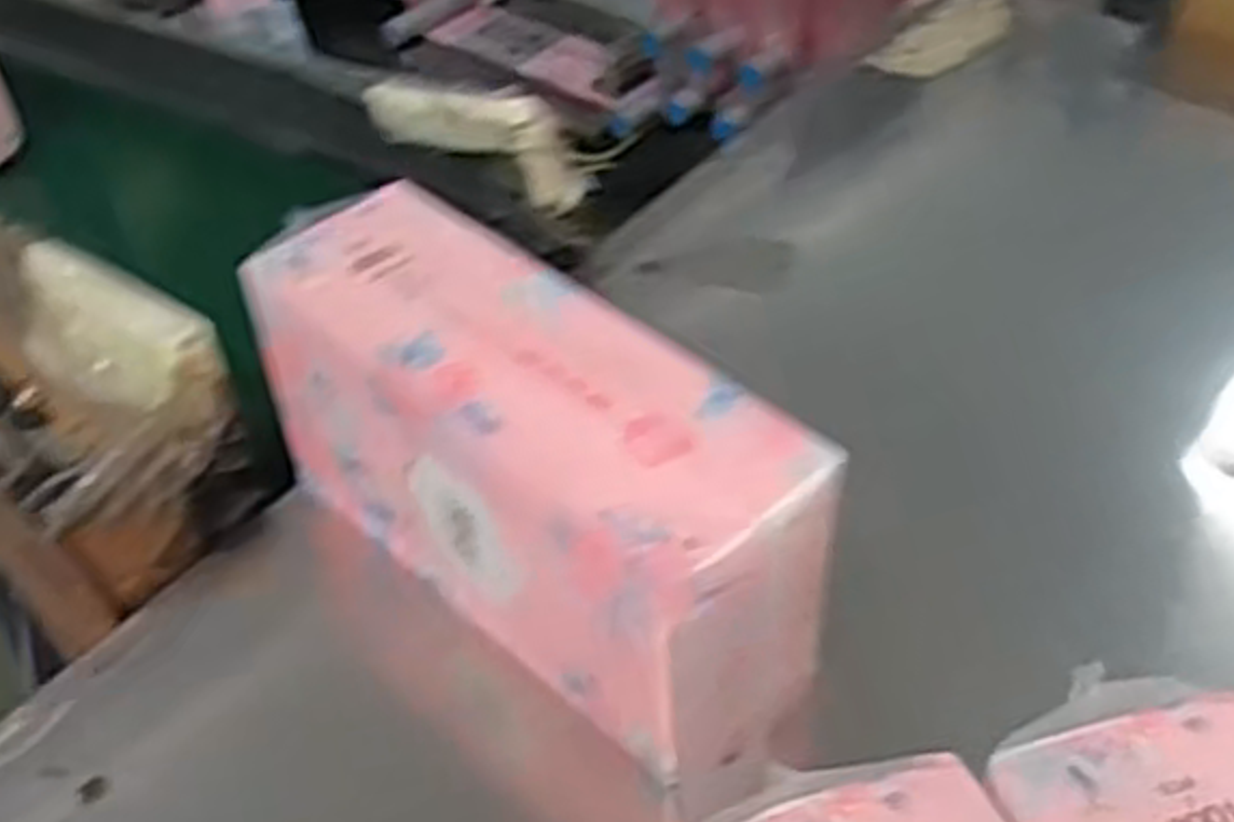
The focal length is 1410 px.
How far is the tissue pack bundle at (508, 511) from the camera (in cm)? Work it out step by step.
Edge pixels: (265, 245), (806, 688)
Actual size ~ 29.3 cm
Apparent size = sqrt((806 - 265)**2 + (688 - 245)**2) = 699 px
Depth = focal length * actual size / apparent size = 1410 * 29.3 / 699 = 59.1 cm
